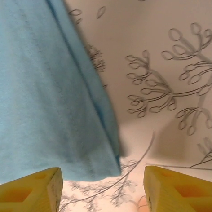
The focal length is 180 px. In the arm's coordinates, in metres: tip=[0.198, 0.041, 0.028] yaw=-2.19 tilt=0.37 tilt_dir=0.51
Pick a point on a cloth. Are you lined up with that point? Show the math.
Cloth: pixel (18, 90)
Going straight down, the gripper lands at: (111, 157)
Offset right in the image ≈ -0.066 m
Offset up in the image ≈ 0.039 m
Image right, in the arm's axes = (cos(yaw), sin(yaw)) = (cos(-2.19), sin(-2.19)) = (-0.580, -0.814)
Image up, in the arm's axes = (-sin(yaw), cos(yaw)) = (0.814, -0.580)
Move = offset right × image right + offset up × image up = -0.066 × (-0.580, -0.814) + 0.039 × (0.814, -0.580) = (0.070, 0.031) m
New position = tip + move = (0.198, 0.041) + (0.070, 0.031) = (0.268, 0.072) m
Length of the move = √(0.070² + 0.031²) = 0.077 m
Lined up (within 0.02 m)? 0.077 ≥ 0.02, so no
